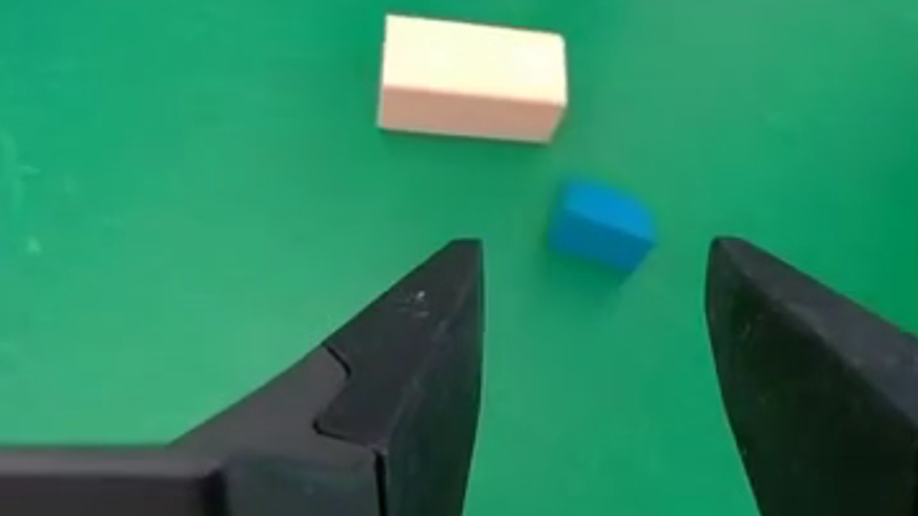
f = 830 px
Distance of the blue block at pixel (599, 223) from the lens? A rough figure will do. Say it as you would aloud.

twenty-six centimetres

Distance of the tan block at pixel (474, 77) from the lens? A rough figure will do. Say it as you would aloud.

twenty-seven centimetres

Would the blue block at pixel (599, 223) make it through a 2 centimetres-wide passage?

no

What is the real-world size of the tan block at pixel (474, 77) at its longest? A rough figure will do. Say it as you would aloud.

six centimetres

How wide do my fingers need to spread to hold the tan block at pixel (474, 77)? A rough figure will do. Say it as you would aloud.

four centimetres

